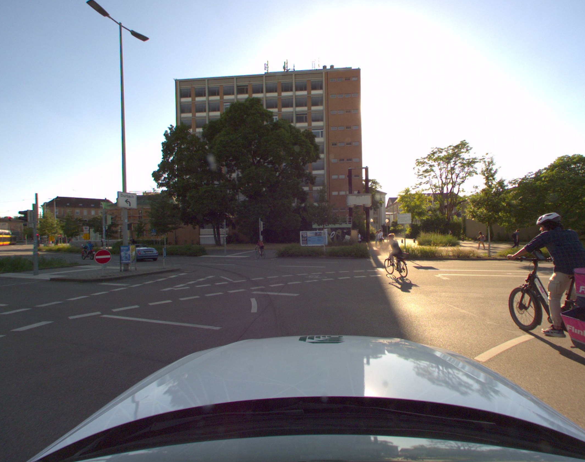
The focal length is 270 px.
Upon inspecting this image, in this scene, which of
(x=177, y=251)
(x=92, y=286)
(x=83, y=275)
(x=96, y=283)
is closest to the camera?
(x=92, y=286)

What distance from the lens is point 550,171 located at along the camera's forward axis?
68.7ft

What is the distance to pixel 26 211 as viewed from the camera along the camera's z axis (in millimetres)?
14117

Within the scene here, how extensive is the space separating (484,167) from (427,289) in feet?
49.3

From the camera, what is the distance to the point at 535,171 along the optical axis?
22.9 metres

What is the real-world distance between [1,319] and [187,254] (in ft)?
73.0

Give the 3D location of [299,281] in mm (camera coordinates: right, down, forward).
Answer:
(277, 1840, 9853)

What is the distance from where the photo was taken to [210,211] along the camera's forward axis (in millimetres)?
34730

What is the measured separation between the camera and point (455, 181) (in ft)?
151

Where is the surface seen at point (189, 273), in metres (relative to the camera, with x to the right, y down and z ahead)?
(-4.75, 1.99, 13.00)

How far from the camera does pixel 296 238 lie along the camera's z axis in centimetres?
4042

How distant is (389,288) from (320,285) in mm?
2238

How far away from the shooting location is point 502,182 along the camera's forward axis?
16.5m

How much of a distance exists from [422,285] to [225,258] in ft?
60.4

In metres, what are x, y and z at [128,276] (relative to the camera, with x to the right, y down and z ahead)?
(-6.98, 1.93, 12.22)

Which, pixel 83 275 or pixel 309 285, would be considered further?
pixel 83 275

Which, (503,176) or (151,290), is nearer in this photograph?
(151,290)

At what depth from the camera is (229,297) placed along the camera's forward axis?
296 inches

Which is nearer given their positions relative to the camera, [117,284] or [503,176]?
[117,284]

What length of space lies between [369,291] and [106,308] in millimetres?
6666

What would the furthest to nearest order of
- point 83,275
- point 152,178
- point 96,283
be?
point 152,178
point 83,275
point 96,283

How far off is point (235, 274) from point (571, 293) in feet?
37.1

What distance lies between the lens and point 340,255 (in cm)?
2125
